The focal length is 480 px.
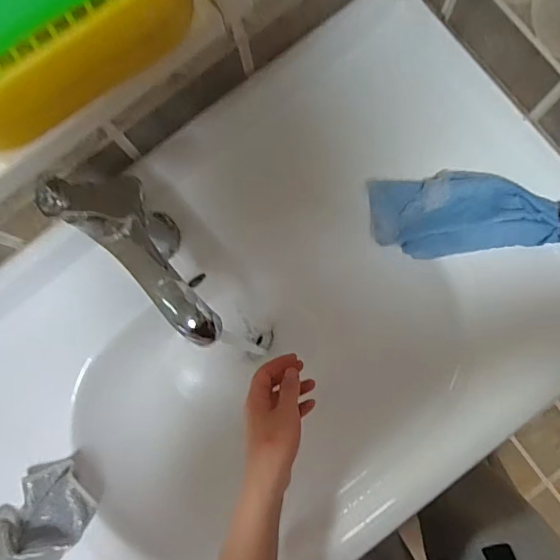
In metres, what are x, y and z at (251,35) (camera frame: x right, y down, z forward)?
(-0.026, -0.235, 0.474)

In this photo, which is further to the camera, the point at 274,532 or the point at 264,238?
the point at 264,238

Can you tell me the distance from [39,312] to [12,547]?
244 mm

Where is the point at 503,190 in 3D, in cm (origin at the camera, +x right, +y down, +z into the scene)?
(24.4, -9.7, 51.3)

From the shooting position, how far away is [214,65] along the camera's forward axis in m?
0.476

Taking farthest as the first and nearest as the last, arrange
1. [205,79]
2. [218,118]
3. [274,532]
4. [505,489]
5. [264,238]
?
[505,489], [264,238], [218,118], [205,79], [274,532]

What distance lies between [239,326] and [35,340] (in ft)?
0.796

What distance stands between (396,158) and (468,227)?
0.115m

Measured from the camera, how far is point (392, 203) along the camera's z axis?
1.765ft

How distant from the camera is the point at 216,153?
0.571 m

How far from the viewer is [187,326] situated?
425 millimetres

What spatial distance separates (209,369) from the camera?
634 mm

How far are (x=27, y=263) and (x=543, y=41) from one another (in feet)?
1.849

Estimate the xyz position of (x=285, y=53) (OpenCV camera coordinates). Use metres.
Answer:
(0.009, -0.246, 0.533)

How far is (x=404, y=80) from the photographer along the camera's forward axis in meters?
0.537

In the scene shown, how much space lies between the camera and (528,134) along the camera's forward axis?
52.0 centimetres

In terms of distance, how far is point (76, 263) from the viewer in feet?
1.814

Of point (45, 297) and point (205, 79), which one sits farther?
point (45, 297)

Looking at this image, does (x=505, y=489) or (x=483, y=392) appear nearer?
(x=483, y=392)

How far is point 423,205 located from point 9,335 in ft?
1.587

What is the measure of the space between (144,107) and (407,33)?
0.297 m

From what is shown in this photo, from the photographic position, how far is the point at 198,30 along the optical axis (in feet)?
0.770

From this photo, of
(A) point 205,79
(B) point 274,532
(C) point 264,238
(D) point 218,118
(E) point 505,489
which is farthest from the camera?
(E) point 505,489
